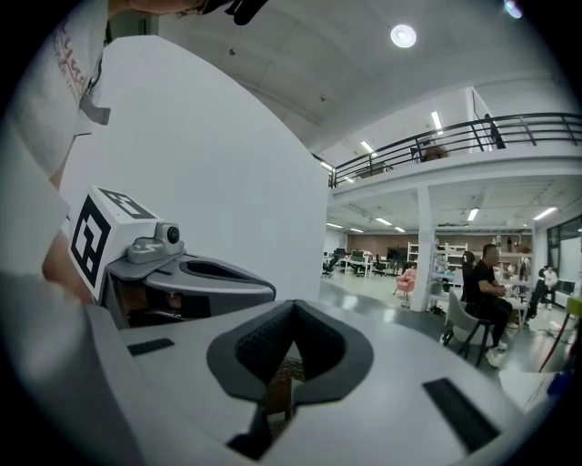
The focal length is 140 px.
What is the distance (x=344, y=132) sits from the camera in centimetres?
404.2

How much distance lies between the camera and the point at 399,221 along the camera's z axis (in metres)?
5.254

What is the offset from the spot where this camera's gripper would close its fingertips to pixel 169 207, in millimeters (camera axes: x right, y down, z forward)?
(-899, -234, 679)

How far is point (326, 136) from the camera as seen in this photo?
4713 millimetres

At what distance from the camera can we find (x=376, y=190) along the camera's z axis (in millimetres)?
2910

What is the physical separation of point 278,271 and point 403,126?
6.540 metres

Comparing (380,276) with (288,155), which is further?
(380,276)

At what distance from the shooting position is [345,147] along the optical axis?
18.673ft

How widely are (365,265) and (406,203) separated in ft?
13.924

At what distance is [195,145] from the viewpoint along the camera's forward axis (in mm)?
860

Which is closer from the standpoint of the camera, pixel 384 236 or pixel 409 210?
pixel 409 210

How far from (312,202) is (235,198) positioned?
2.978 ft

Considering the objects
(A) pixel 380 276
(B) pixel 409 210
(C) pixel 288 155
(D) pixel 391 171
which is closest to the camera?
(C) pixel 288 155

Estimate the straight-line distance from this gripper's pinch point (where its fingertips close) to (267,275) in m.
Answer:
1.247

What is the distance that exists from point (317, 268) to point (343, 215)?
4772 millimetres

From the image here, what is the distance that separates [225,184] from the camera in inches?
40.47

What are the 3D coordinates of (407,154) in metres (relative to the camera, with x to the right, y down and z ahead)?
(2.691, -1.867, 2.439)

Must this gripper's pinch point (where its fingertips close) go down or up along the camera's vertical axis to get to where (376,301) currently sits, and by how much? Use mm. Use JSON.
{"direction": "down", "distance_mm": 1444}

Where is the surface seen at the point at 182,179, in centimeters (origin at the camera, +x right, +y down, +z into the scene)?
(-84.5, -40.0, 82.8)

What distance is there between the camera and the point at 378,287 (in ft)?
14.210

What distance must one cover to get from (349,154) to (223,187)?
22.880ft

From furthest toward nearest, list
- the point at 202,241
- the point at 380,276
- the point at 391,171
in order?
the point at 380,276
the point at 391,171
the point at 202,241

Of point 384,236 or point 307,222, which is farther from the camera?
point 384,236

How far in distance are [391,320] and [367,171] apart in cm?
361.1

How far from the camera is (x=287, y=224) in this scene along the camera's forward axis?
141.3cm

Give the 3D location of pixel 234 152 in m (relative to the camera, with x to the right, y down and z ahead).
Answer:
(-0.533, -0.711, 1.056)

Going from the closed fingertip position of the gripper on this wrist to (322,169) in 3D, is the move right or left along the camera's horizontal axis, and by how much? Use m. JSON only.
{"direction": "right", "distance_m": 0.390}
